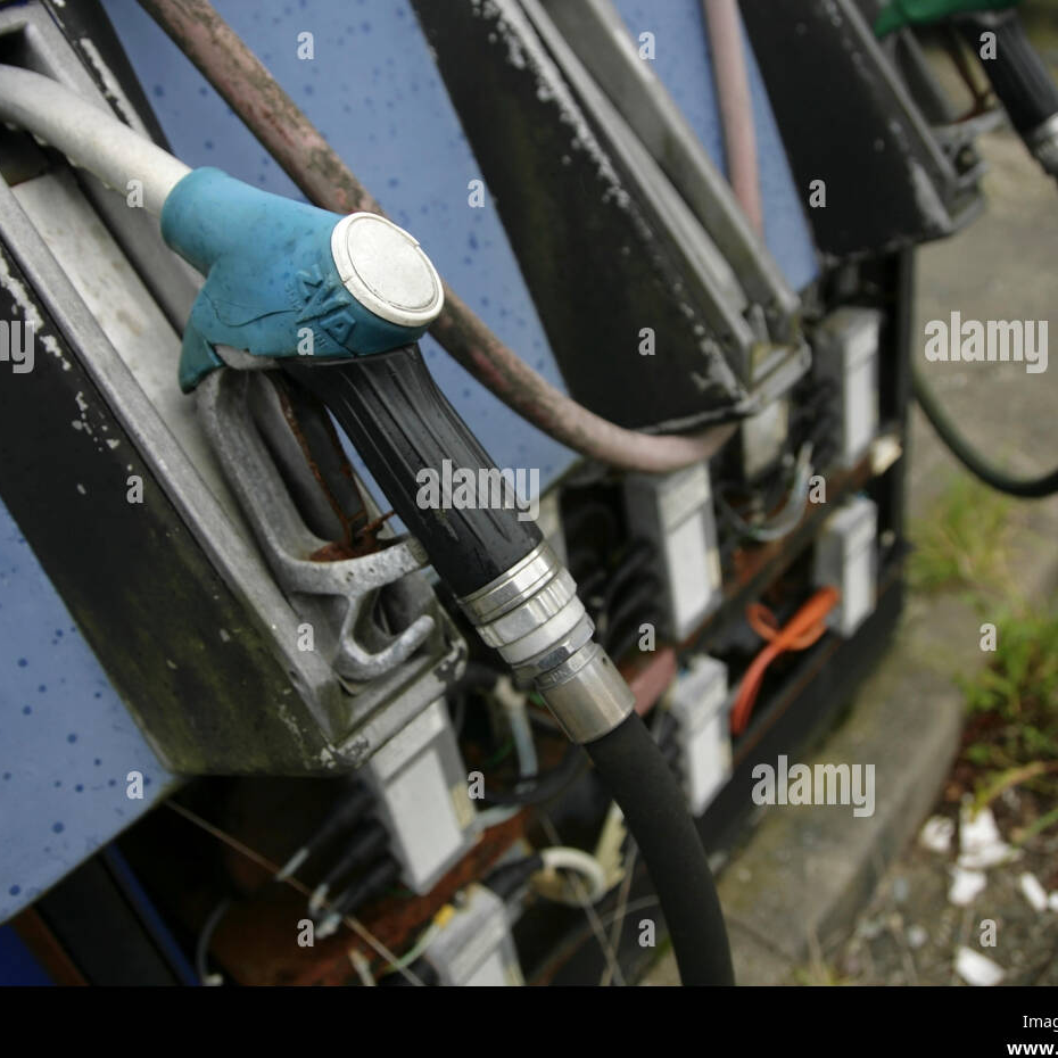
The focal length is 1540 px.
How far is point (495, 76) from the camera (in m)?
0.961
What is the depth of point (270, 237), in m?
0.693
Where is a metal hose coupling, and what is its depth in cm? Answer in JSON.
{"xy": [552, 644], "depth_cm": 74.4}
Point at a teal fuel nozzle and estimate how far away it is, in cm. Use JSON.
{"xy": [294, 277], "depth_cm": 68.2}
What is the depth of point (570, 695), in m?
0.755
